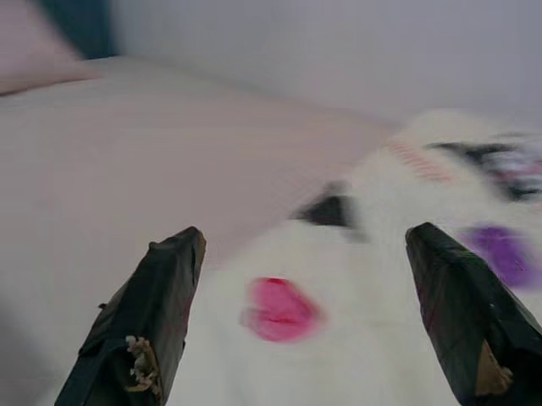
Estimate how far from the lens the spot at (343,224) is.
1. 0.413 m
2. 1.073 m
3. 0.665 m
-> 1. 0.413 m
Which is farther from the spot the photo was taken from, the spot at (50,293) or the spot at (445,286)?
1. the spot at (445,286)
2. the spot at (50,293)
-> 2. the spot at (50,293)
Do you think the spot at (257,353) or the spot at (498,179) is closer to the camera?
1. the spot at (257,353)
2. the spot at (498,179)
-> 1. the spot at (257,353)
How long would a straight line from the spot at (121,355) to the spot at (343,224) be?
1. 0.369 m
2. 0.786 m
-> 1. 0.369 m
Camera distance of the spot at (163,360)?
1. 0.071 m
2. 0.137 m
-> 1. 0.071 m
